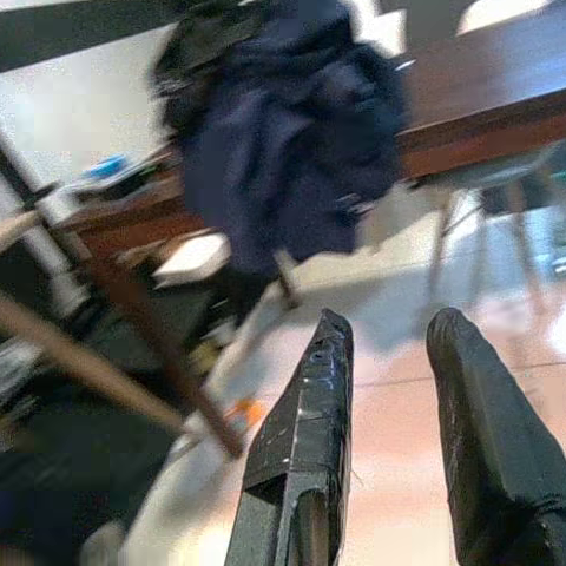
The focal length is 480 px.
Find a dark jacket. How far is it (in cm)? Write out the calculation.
Pixel: (290, 152)
Edges: (232, 247), (356, 43)
Size in the image = √((356 − 232)² + (247 − 43)²) = 239 px
Real size ≈ 28.2 cm
Distance = focal length × real size ÷ size in the image = 480 × 28.2 ÷ 239 = 56.6 cm
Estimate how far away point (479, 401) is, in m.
0.073
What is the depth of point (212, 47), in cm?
55.6
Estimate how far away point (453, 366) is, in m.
0.084
